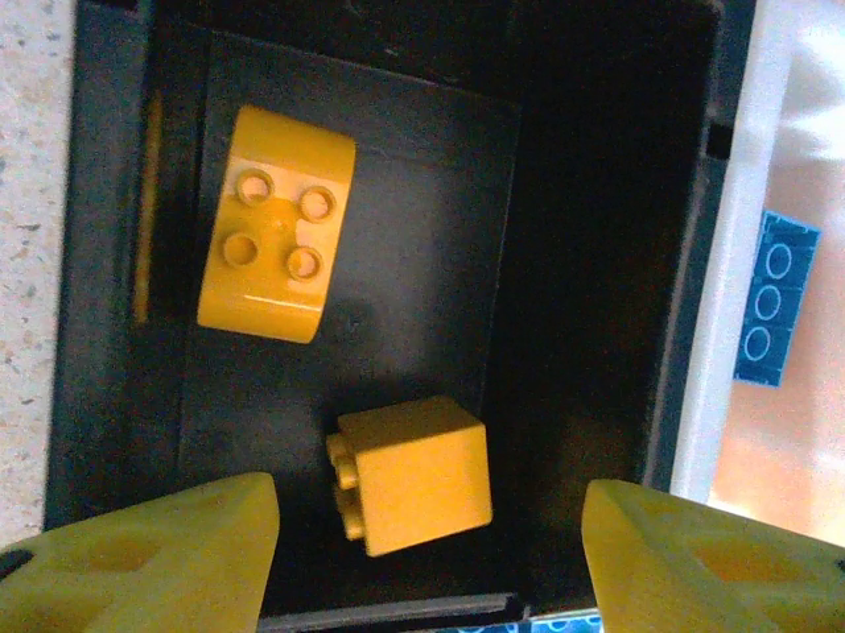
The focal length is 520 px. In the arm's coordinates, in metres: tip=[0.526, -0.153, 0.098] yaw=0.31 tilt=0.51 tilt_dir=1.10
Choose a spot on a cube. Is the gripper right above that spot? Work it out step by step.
Cube: at (417, 474)
Where the gripper would land: (343, 396)
Gap right in the image: about 0.014 m
Gap up in the image: about -0.015 m
Image right, in the arm's axes = (cos(yaw), sin(yaw)) = (cos(0.31), sin(0.31)) = (0.952, 0.305)
Image up, in the arm's axes = (-sin(yaw), cos(yaw)) = (-0.305, 0.952)
Move = gap right * image right + gap up * image up = 0.014 * (0.952, 0.305) + (-0.015) * (-0.305, 0.952) = (0.018, -0.010) m
Goal = tip + move = (0.526, -0.153) + (0.018, -0.010) = (0.544, -0.163) m
Length of the move = sqrt(0.018^2 + (-0.010)^2) = 0.021 m
Lined up (within 0.02 m)? 0.021 >= 0.02, so no
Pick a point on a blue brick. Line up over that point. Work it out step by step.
Blue brick: at (779, 296)
Where the gripper would land: (343, 396)
Gap right in the image: about 0.162 m
Gap up in the image: about 0.029 m
Image right, in the arm's axes = (cos(yaw), sin(yaw)) = (cos(0.31), sin(0.31)) = (0.952, 0.305)
Image up, in the arm's axes = (-sin(yaw), cos(yaw)) = (-0.305, 0.952)
Move = gap right * image right + gap up * image up = 0.162 * (0.952, 0.305) + 0.029 * (-0.305, 0.952) = (0.145, 0.077) m
Goal = tip + move = (0.526, -0.153) + (0.145, 0.077) = (0.671, -0.076) m
Length of the move = sqrt(0.145^2 + 0.077^2) = 0.164 m
Lined up before moving (within 0.02 m)? 0.164 >= 0.02, so no
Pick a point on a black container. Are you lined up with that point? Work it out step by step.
Black container: at (106, 394)
Where the gripper would land: (343, 396)
Gap right in the image: about -0.053 m
Gap up in the image: about 0.022 m
Image right, in the arm's axes = (cos(yaw), sin(yaw)) = (cos(0.31), sin(0.31)) = (0.952, 0.305)
Image up, in the arm's axes = (-sin(yaw), cos(yaw)) = (-0.305, 0.952)
Move = gap right * image right + gap up * image up = -0.053 * (0.952, 0.305) + 0.022 * (-0.305, 0.952) = (-0.057, 0.005) m
Goal = tip + move = (0.526, -0.153) + (-0.057, 0.005) = (0.469, -0.148) m
Length of the move = sqrt((-0.057)^2 + 0.005^2) = 0.057 m
Lined up (within 0.02 m)? 0.057 >= 0.02, so no
